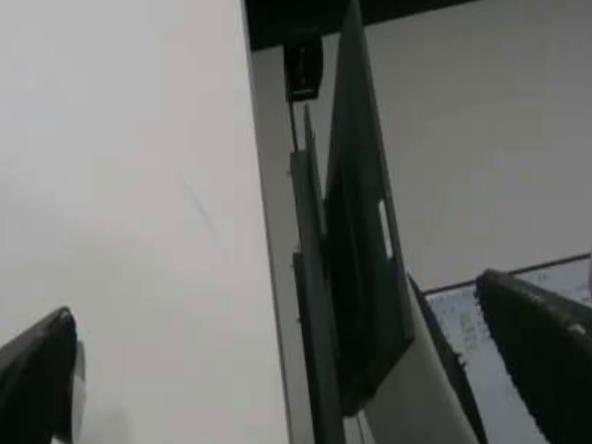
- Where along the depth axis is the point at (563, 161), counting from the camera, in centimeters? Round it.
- It's about 354 centimeters away.
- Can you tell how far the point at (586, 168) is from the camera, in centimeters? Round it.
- About 352 centimeters from the camera.
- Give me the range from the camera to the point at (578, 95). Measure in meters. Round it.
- The camera is 3.70 meters from the point at (578, 95).
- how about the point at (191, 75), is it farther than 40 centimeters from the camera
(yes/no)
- yes
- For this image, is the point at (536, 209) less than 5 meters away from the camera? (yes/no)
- yes
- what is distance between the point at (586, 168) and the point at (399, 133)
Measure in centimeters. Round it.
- approx 122 centimeters
